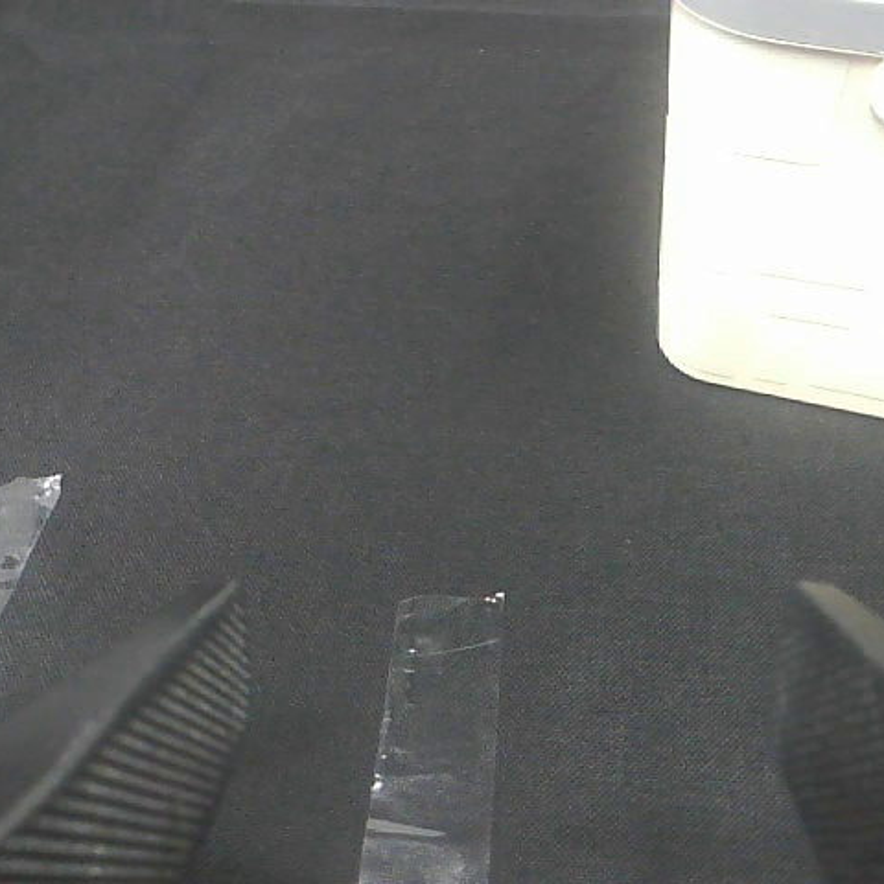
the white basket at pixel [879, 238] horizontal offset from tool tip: right by 15 centimeters
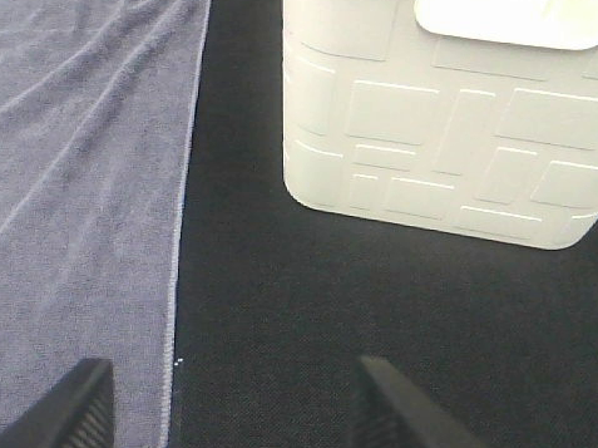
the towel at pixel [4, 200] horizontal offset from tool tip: left by 16 centimeters
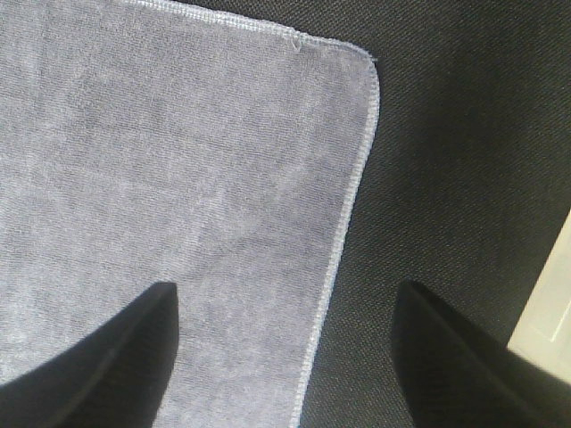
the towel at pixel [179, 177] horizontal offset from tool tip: left by 6 centimeters
